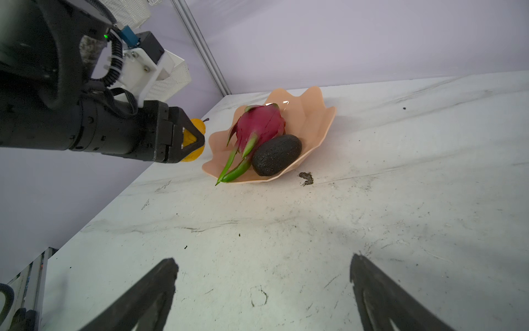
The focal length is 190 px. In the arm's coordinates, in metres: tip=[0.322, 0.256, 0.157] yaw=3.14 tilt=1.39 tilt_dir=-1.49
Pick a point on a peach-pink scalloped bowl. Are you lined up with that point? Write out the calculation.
Peach-pink scalloped bowl: pixel (307, 116)
Spot straight below the gripper: below the picture
Gap right in the picture ~ 0.062 m
Gap up in the picture ~ 0.298 m
Picture right, in the arm's axes = (cos(yaw), sin(yaw)) = (cos(3.14), sin(3.14)) = (-1.000, 0.002)
Picture up, in the arm's axes = (-sin(yaw), cos(yaw)) = (-0.002, -1.000)
Move = gap right * picture right + gap up * picture up = 0.062 * (-1.000, 0.002) + 0.298 * (-0.002, -1.000) = (-0.063, -0.298) m
Target = tip + move = (0.322, 0.256) + (-0.063, -0.298) = (0.259, -0.042) m
Distance to move = sqrt((-0.063)**2 + (-0.298)**2) = 0.305 m
Lined up (within 0.02 m)? 0.305 >= 0.02, so no
